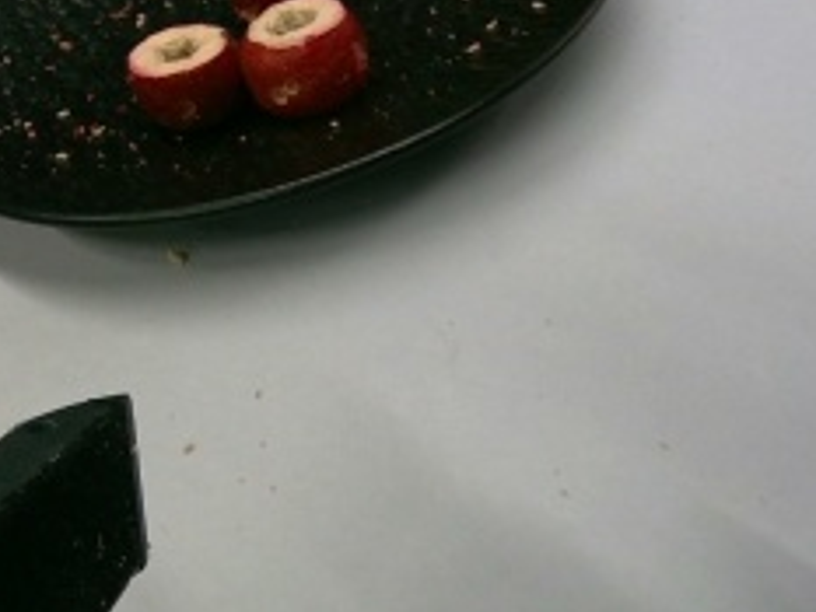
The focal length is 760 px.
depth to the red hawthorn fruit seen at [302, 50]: 7 inches.
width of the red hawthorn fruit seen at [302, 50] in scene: 1 inch.
